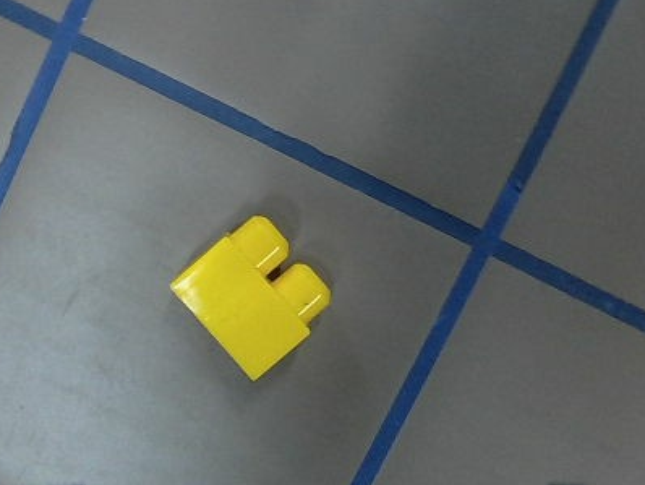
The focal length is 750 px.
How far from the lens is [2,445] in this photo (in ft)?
1.281

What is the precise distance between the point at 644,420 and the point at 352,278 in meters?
0.175

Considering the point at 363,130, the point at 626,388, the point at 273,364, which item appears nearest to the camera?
the point at 273,364

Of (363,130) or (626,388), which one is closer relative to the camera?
(363,130)

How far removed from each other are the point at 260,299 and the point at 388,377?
0.089m

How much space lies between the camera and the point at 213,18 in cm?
37.8

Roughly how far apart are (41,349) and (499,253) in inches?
9.71

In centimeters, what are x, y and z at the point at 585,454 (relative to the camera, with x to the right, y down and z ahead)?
(14.1, 11.4, 41.8)

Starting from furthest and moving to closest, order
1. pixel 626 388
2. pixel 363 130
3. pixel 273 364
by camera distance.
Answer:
pixel 626 388
pixel 363 130
pixel 273 364

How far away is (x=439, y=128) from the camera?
0.394 metres

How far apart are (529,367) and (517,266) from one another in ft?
0.178

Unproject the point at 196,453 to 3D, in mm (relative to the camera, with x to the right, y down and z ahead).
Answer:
(-67, 113, 400)

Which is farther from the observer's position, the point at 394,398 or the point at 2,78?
the point at 394,398

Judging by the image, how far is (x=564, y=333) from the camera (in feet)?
1.347

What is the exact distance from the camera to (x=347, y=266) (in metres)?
0.397

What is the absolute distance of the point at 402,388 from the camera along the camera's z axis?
40.6 centimetres

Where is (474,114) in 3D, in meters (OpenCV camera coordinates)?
(0.078, -0.066, 0.395)

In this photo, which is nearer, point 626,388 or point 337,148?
point 337,148

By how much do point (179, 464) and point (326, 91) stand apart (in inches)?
8.35

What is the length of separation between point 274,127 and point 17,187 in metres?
0.137

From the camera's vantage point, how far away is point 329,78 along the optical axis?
386mm

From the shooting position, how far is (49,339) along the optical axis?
1.270 ft

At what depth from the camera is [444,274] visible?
1.319 feet
